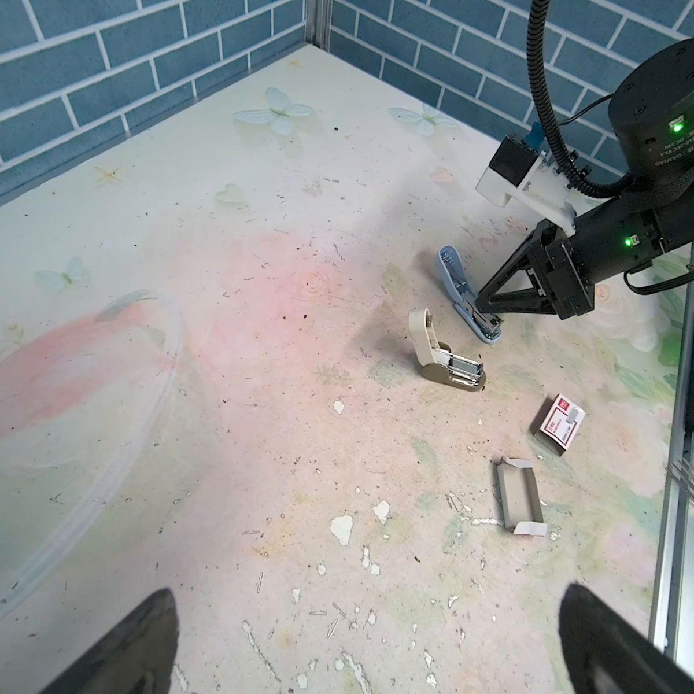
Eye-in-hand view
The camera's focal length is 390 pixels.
Q: How much left-right adjustment before the fingers are lined up with the red-and-white box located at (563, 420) in millimetres?
A: Right by 197 millimetres
